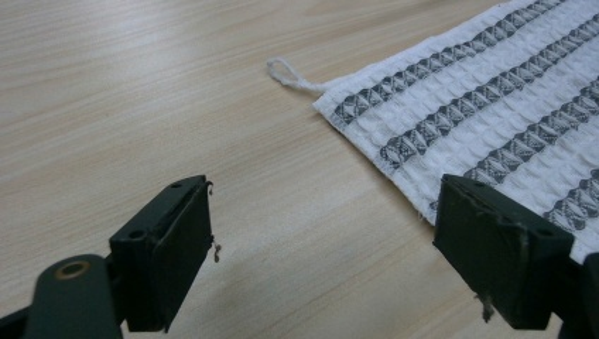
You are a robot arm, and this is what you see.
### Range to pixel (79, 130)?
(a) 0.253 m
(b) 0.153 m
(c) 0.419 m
(b)

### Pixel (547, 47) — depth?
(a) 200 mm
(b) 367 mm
(a)

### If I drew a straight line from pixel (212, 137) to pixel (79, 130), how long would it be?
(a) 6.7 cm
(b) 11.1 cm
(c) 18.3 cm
(a)

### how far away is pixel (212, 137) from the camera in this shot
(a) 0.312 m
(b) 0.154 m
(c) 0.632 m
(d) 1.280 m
(b)

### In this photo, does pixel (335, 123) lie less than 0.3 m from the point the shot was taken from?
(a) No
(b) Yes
(b)

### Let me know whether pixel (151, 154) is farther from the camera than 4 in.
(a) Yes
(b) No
(a)

